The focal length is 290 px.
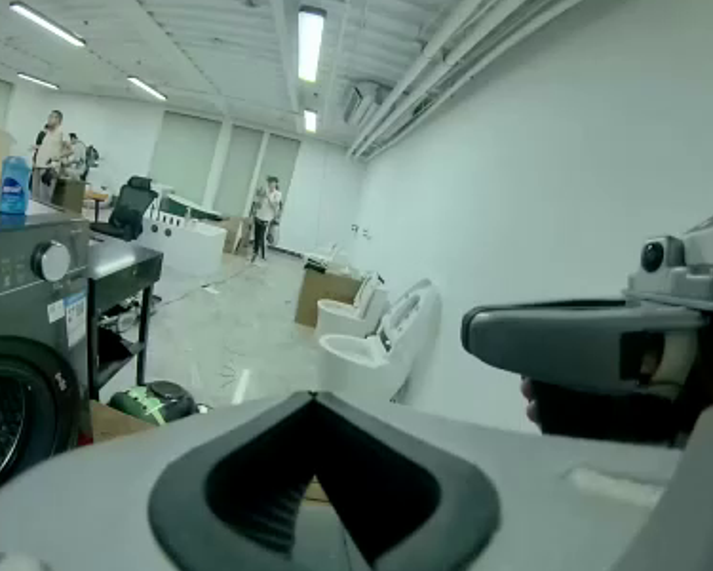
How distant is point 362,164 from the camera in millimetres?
4457

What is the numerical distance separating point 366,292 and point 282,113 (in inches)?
133.84

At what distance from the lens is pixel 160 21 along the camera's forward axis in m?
1.827

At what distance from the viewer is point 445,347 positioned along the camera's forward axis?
5.422 feet

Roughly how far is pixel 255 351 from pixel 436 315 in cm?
140.2

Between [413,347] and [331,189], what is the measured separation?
3339mm

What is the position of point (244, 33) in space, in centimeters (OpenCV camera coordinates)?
(-105.7, -254.6, 208.4)

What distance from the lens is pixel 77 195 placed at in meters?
2.744

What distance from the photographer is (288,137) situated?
13.686 feet

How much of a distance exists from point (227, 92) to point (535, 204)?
15.643 ft

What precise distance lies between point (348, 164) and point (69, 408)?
15.176 feet

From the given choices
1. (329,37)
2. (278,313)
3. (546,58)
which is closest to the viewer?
(546,58)

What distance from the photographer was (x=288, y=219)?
443.1 centimetres

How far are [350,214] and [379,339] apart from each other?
9.803 ft

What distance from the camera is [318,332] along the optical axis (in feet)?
8.866

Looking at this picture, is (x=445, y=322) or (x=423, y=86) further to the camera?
(x=423, y=86)

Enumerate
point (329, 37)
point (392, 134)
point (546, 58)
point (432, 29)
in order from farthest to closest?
point (392, 134) > point (329, 37) > point (432, 29) > point (546, 58)

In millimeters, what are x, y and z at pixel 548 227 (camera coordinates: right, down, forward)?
(817, -224, 1108)

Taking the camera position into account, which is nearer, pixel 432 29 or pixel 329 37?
pixel 432 29

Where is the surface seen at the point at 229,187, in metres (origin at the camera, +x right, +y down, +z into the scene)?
(-2.071, -1.599, 4.191)

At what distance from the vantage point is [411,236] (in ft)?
8.388

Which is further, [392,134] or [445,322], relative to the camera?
[392,134]

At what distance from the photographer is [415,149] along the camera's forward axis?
114.06 inches
